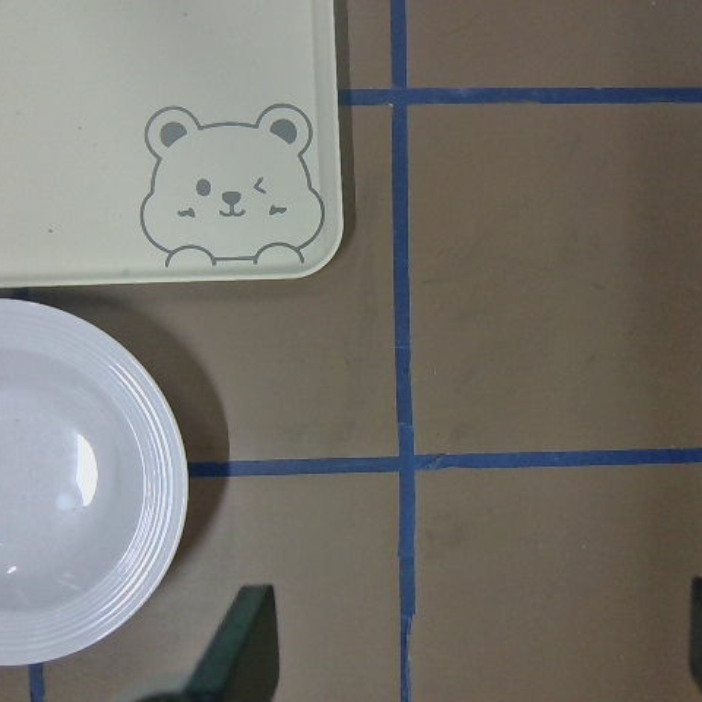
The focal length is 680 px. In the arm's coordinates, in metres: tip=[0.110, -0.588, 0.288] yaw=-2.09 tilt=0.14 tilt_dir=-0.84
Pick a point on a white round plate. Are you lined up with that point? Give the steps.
White round plate: pixel (72, 474)
Spot straight below the gripper: (429, 448)
Gap right in the picture: about -0.231 m
Gap up in the picture: about -0.009 m
Picture right, in the arm's axes = (cos(yaw), sin(yaw)) = (cos(-2.09), sin(-2.09)) = (-0.496, -0.868)
Picture up, in the arm's axes = (-sin(yaw), cos(yaw)) = (0.868, -0.496)
Move = gap right * picture right + gap up * picture up = -0.231 * (-0.496, -0.868) + (-0.009) * (0.868, -0.496) = (0.107, 0.205) m
New position = tip + move = (0.110, -0.588) + (0.107, 0.205) = (0.217, -0.383) m
Distance to move = sqrt(0.107^2 + 0.205^2) = 0.231 m
Lined up (within 0.02 m)? 0.231 >= 0.02, so no
